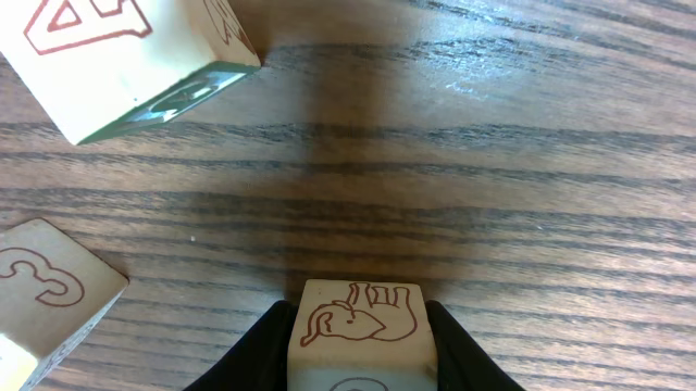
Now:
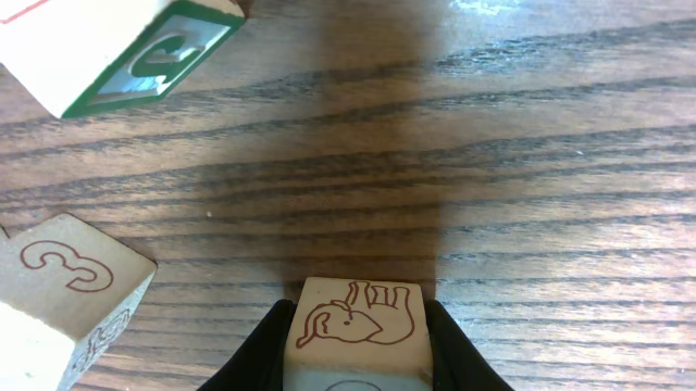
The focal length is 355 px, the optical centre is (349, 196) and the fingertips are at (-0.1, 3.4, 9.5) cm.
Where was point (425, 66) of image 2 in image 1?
[418, 135]
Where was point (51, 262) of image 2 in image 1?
[22, 271]
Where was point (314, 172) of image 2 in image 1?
[303, 213]
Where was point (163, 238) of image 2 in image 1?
[141, 255]
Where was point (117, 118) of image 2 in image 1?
[117, 137]
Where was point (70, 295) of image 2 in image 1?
[38, 309]
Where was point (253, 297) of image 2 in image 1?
[223, 322]
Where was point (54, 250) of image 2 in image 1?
[26, 259]
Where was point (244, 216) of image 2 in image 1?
[227, 245]
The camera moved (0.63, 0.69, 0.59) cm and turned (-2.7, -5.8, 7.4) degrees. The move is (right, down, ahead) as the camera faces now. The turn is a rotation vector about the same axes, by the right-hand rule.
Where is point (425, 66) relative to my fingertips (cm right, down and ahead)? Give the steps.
Match in image 1: (418, 135)
Lens distortion: small
Corrected for the turn = (418, 135) rotated by (2.7, 5.8, -7.4) degrees = (447, 105)
Parallax in y = 105 - 66 = 39 px
Pixels from centre = 105 - 196 = -91 px
Depth = (focal length · move down - pixels from centre · move ahead) / parallax = (355 · 0.69 - (-91) · 0.59) / 39 = (244.95 - (-53.69)) / 39 = 298.64 / 39 = 7.7 cm
Right of the camera = (x - centre x) · depth / focal length = (425 - 349) · 7.7 / 355 = 1.6 cm
Down from the camera = (y - centre y) · depth / focal length = (66 - 196) · 7.7 / 355 = -2.8 cm
Offset = (right, down, depth) - fingertips = (1.6, -2.8, 7.7) - (-0.1, 3.4, 9.5) = (1.7, -6.2, -1.8) cm
Between the fingers? no
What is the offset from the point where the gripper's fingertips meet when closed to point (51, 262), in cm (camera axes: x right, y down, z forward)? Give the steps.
Match in image 1: (22, 271)
Lens distortion: small
Corrected for the turn = (22, 271) rotated by (2.7, 5.8, -7.4) degrees = (96, 284)
Parallax in x = 96 - 51 = 45 px
Pixels from centre = 96 - 349 = -253 px
Depth = (focal length · move right - pixels from centre · move ahead) / parallax = (355 · 0.63 - (-253) · 0.59) / 45 = (223.65 - (-149.27)) / 45 = 372.92 / 45 = 8.3 cm
Right of the camera ≈ -7.1 cm
Down from the camera ≈ 1.6 cm
Offset = (right, down, depth) - fingertips = (-7.1, 1.6, 8.3) - (-0.1, 3.4, 9.5) = (-7.0, -1.8, -1.2) cm
Between the fingers? no
